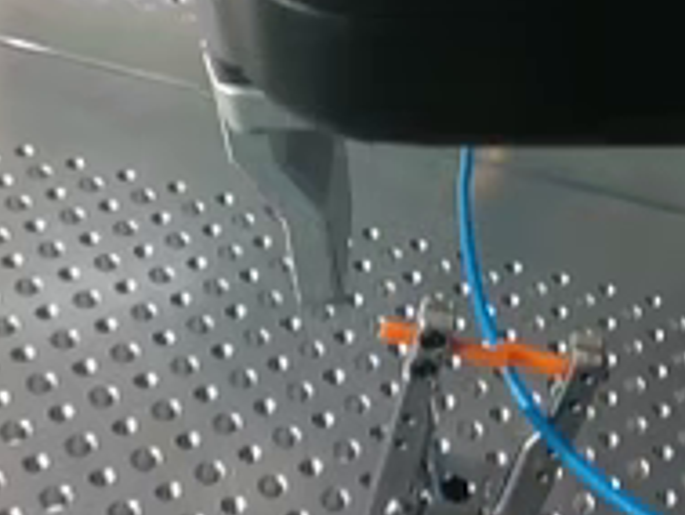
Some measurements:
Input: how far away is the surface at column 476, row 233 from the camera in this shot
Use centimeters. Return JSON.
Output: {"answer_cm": 45.6}
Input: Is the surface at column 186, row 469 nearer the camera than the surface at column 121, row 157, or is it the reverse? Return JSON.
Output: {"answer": "surface at column 186, row 469"}
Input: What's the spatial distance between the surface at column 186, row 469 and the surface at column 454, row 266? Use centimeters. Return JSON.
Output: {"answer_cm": 14.1}
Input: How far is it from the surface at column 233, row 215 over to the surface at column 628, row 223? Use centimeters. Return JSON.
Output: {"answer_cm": 17.3}
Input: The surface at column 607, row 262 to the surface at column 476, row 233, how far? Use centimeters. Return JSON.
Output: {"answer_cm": 5.6}
